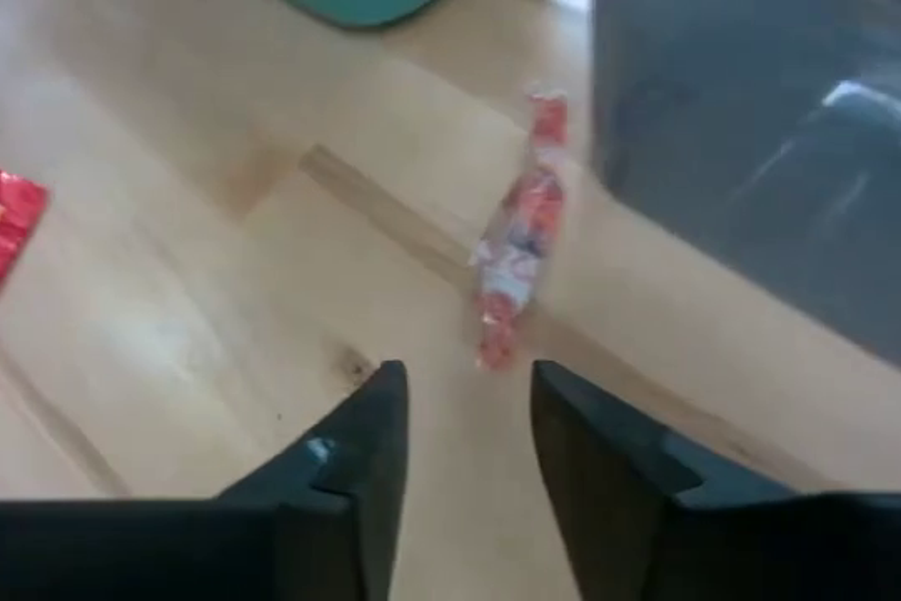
- the pinkish stick lateral offset (cm): right: 1.3
- estimated depth of the pinkish stick (cm): 16.1
